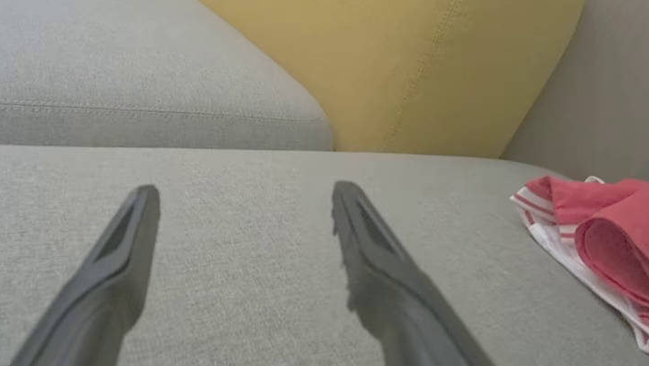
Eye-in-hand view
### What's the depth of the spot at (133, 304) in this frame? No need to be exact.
~79 millimeters

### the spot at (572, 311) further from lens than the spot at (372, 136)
No

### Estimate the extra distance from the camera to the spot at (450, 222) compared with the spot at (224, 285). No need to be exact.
~153 millimeters

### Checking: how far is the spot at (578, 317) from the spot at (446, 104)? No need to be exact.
~398 millimeters

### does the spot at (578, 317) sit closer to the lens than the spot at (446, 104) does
Yes

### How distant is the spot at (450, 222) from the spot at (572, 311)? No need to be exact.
~98 millimeters

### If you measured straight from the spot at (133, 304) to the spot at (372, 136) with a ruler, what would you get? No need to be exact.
~628 millimeters

